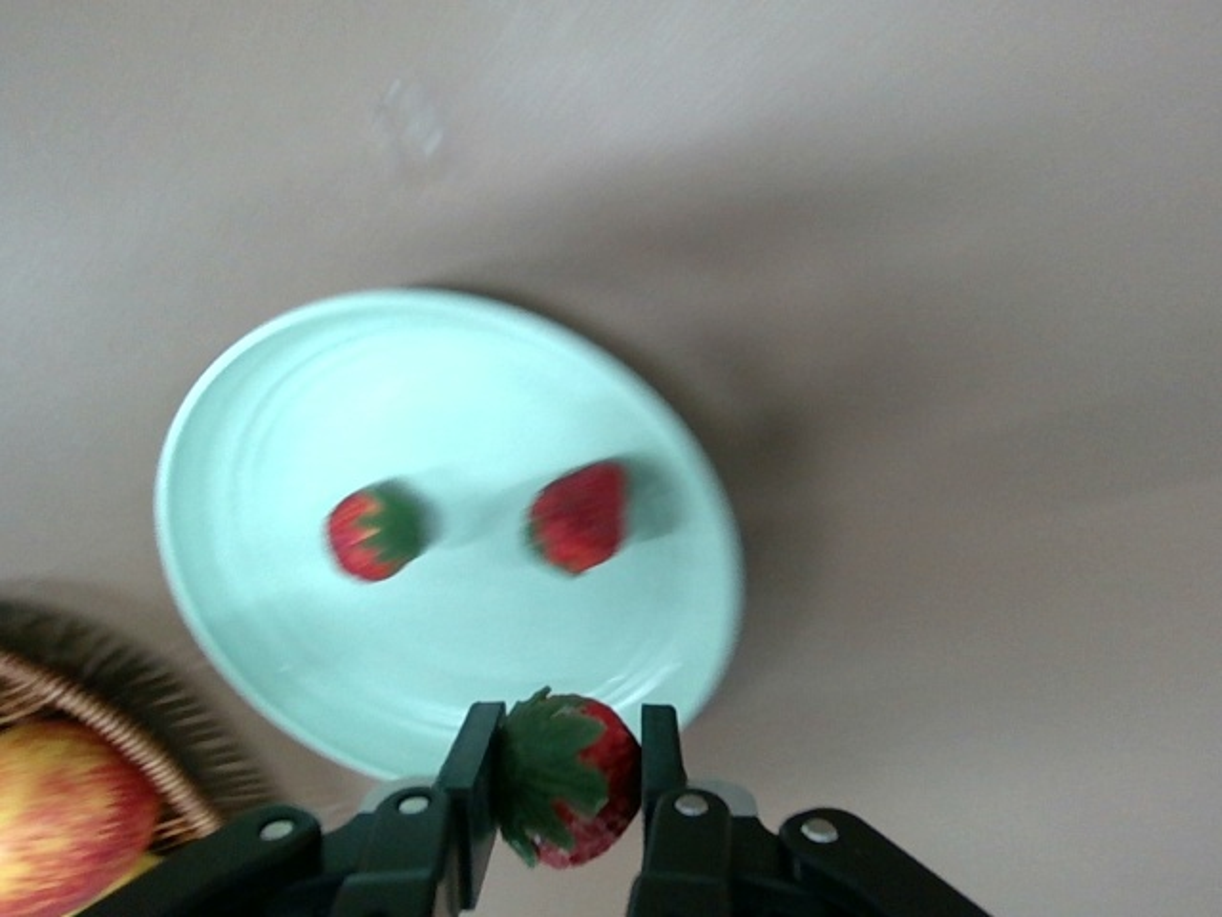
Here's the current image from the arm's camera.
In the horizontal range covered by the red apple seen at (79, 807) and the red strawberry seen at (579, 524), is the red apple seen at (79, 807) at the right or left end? left
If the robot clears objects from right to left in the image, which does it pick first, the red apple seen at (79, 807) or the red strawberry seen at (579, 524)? the red strawberry
